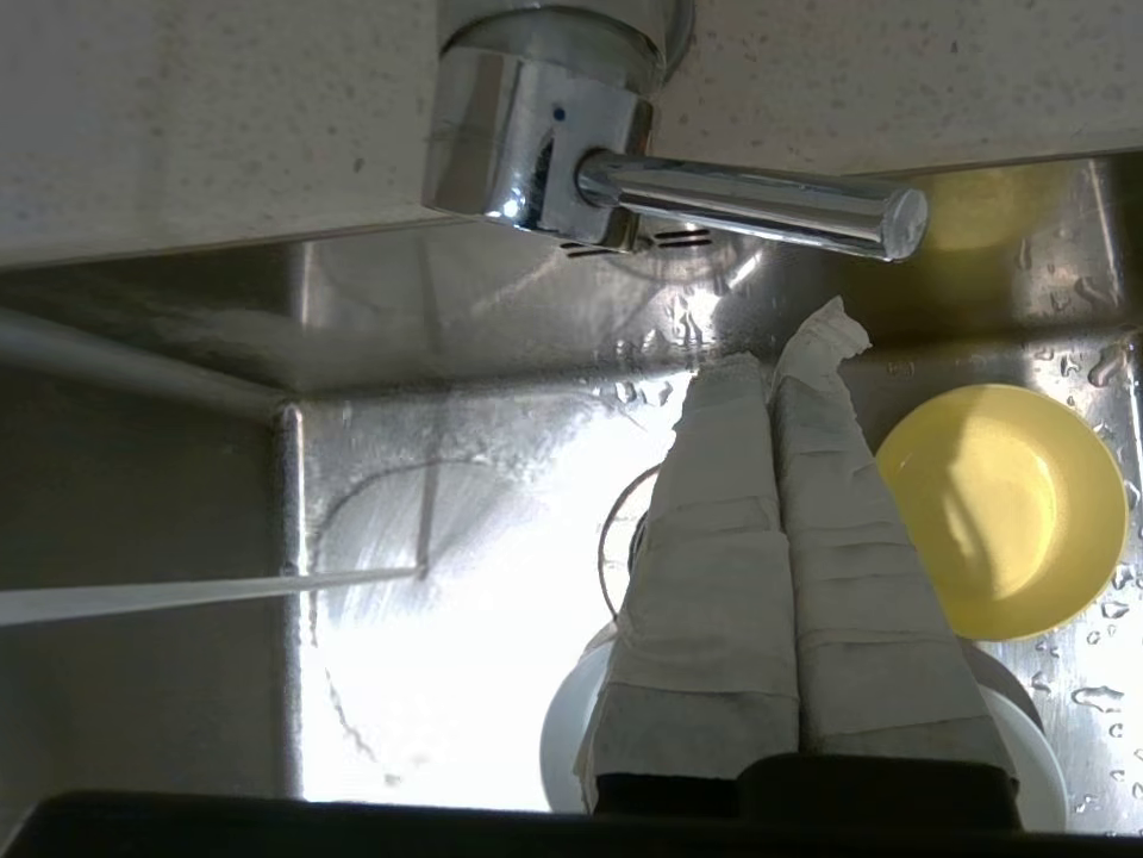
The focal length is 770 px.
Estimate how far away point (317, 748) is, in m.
0.424
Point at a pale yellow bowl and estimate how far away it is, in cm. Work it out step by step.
Pixel: (1000, 474)
Edges: (962, 389), (1067, 618)
Size in the image = sqrt((1067 - 962)^2 + (618 - 389)^2) = 252 px
Actual size: about 12.4 cm
Depth = focal length * actual size / size in the image = 770 * 12.4 / 252 = 37.9 cm
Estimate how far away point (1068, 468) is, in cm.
38.6
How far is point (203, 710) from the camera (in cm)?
37.2
